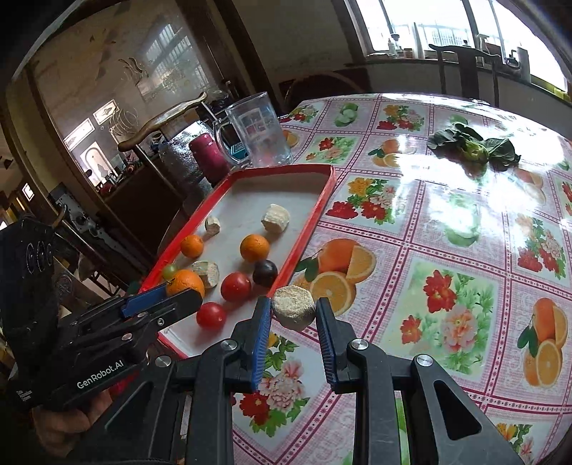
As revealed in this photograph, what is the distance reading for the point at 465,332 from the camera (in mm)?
131

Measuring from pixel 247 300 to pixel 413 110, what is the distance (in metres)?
0.47

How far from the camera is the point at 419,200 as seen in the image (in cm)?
23.9

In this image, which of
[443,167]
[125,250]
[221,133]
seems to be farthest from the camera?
[125,250]

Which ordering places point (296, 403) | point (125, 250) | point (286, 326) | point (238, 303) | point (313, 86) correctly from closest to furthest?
point (286, 326)
point (296, 403)
point (238, 303)
point (125, 250)
point (313, 86)

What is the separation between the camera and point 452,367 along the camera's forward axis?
118 millimetres

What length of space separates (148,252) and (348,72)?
5.989ft

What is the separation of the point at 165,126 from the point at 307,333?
33.21 inches

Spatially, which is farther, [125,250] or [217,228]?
[125,250]

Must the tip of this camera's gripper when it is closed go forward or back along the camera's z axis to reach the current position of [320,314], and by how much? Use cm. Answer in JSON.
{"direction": "back", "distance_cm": 2.6}

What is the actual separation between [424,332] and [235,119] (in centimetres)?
39.6

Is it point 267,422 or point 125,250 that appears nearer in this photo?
point 267,422

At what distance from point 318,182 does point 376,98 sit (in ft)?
0.99

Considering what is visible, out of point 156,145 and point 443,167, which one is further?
point 156,145

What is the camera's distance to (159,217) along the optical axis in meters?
1.10

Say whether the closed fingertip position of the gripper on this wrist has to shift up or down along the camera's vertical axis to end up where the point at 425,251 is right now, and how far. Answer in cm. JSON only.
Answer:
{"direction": "up", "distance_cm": 3.1}

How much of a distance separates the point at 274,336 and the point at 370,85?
5.551 feet

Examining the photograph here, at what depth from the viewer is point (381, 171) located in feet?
0.98

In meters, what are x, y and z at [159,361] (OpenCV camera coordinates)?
(-0.050, 0.043, 0.064)

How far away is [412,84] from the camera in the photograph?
99.2 cm

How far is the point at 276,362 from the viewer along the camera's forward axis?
0.17m

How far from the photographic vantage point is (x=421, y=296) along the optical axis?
0.17 metres

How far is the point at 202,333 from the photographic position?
216 millimetres

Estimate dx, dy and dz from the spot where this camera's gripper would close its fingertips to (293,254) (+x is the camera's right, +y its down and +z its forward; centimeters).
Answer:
(0.1, -2.9, 8.4)

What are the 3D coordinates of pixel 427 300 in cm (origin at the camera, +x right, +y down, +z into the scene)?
(12.0, 4.8, 16.3)

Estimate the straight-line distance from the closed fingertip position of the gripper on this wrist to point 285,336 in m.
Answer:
0.08

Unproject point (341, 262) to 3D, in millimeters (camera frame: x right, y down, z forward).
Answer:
(51, 17, 223)
